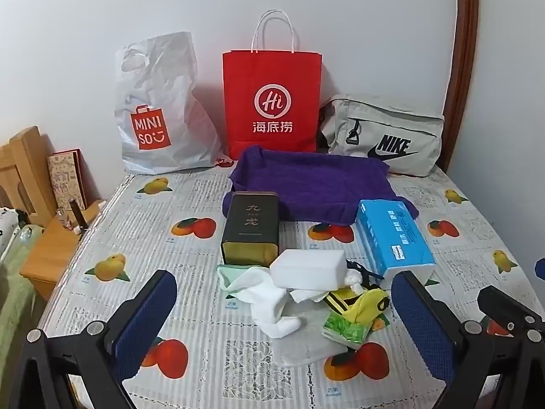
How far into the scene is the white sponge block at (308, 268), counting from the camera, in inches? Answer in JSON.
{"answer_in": 10.9}
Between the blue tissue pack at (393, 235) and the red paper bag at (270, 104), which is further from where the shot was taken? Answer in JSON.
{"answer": "red paper bag"}
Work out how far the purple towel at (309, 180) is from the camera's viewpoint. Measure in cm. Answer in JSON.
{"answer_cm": 58.5}
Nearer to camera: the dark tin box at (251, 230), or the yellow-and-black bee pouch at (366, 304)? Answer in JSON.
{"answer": "yellow-and-black bee pouch"}
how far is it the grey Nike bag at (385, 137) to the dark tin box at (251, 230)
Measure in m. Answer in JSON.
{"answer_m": 0.436}
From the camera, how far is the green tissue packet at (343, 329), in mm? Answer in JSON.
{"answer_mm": 273}
